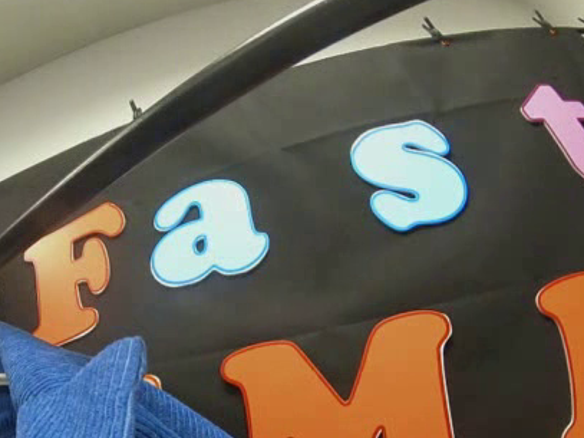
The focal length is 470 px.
The image puts the rail at column 253, row 62 at a depth of 17.4 centimetres.
Of pixel column 442, row 305 and pixel column 185, row 174, the shallower in depth is pixel column 442, row 305.
Comparing how far pixel column 155, row 214 and pixel column 171, row 379 are from the camera, the nearer is pixel column 171, row 379.
Pixel column 27, row 280 lies at roughly 97.0 centimetres from the camera.
Looking through the camera, pixel column 56, row 58 is about 210.6 centimetres away.
Pixel column 250, row 368 has a depth from the camera of 74.9 centimetres.
From pixel column 155, row 214 to the rail at column 253, row 62 it is 86.0 centimetres.
